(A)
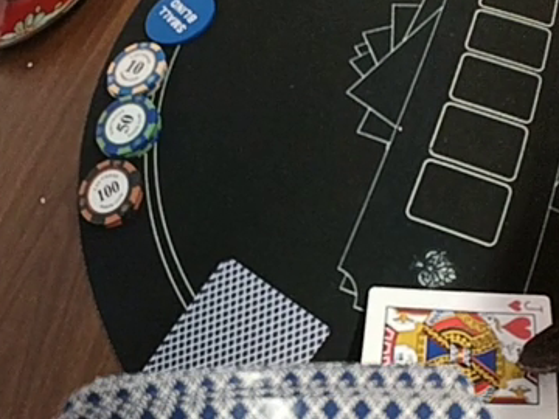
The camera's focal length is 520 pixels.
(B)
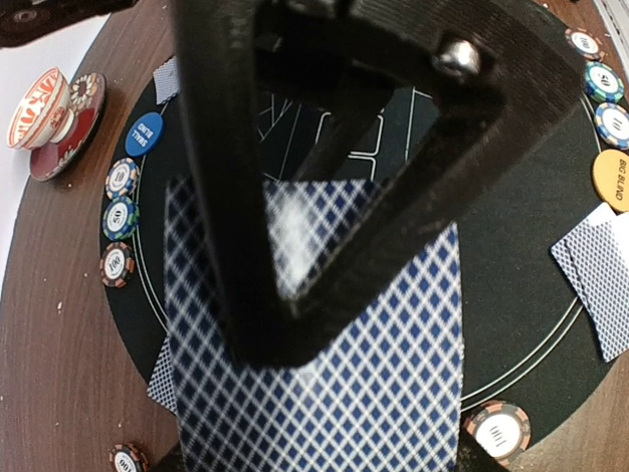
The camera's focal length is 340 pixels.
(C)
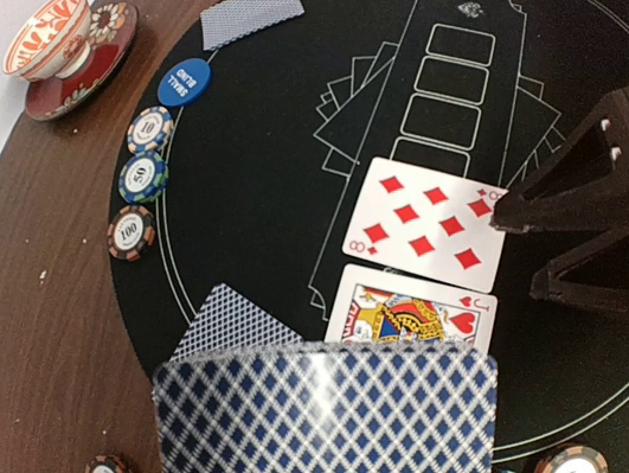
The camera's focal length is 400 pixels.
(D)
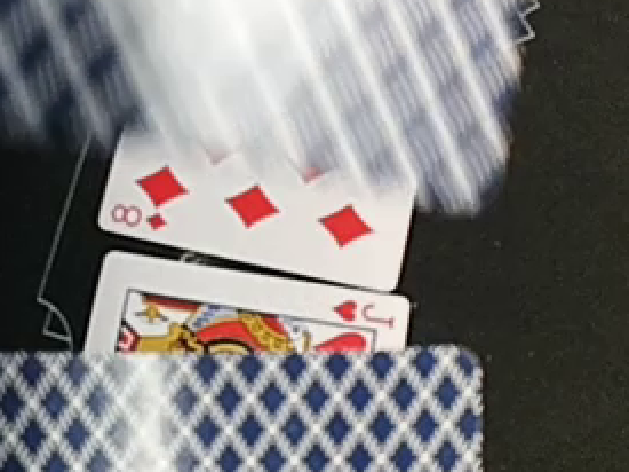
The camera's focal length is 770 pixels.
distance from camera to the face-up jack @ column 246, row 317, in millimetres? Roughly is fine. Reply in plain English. The depth is 205 millimeters.
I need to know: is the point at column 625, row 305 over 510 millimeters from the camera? No
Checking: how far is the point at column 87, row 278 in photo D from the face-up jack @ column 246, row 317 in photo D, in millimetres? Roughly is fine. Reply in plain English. Somewhere around 46 millimeters.
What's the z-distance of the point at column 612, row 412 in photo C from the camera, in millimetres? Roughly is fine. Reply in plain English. The camera is 156 millimeters from the point at column 612, row 412 in photo C.
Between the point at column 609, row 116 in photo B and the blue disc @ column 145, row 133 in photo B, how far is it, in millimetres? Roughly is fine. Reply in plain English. My estimate is 403 millimeters.
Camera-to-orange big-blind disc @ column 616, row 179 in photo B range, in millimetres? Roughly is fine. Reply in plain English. 169 millimeters from the camera.
